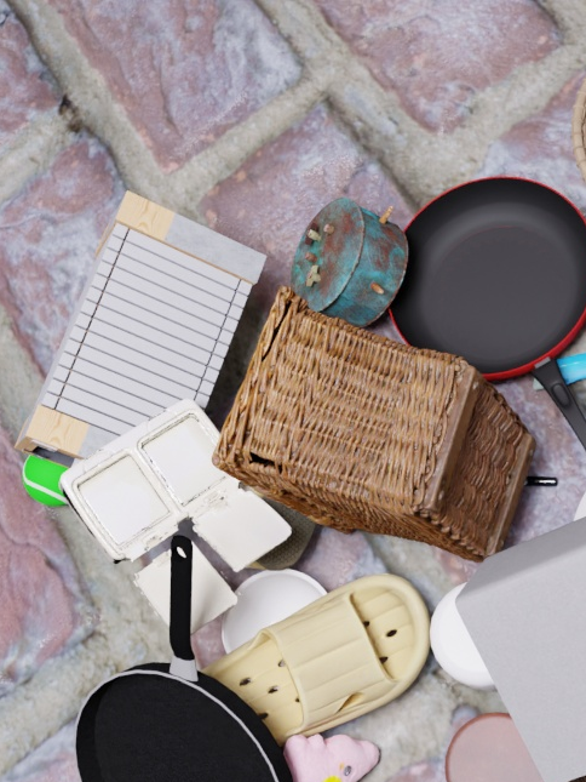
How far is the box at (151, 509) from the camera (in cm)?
97.7
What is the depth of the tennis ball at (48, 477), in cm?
115.0
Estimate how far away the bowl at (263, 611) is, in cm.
104.9
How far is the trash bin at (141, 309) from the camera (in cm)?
108.9
